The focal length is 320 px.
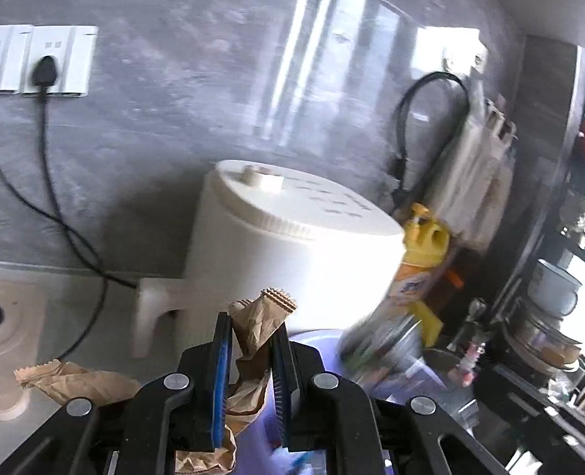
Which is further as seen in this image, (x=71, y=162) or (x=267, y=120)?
(x=267, y=120)

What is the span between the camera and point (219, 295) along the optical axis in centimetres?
26.7

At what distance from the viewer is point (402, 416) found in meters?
0.069

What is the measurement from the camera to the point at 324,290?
10.29 inches

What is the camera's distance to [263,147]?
42.8cm

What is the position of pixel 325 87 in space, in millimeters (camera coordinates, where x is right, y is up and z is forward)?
(53, 214, 422)

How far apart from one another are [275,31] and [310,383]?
0.414 metres

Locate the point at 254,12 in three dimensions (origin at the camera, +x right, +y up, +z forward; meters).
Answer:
(-0.037, 0.288, 0.331)

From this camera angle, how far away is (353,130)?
0.475 metres

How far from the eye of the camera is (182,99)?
0.350 m

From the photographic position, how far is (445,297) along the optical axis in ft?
2.267

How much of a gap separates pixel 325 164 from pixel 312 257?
0.904ft

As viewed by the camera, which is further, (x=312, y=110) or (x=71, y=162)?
(x=312, y=110)

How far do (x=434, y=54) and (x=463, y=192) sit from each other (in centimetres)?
26.0

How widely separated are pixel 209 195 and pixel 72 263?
0.265 metres

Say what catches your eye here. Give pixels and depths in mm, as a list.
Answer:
- white cooker (289,251): 236 mm
- crumpled brown paper bag (260,320): 104 mm

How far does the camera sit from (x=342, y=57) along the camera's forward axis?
409mm

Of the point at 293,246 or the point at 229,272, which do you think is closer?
the point at 293,246
